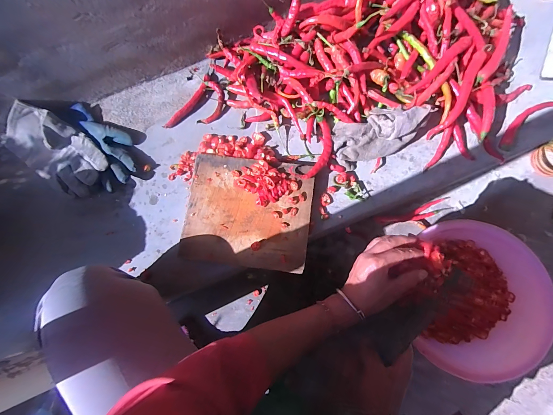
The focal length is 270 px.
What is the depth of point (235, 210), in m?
0.510
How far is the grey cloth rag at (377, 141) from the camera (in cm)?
52.7
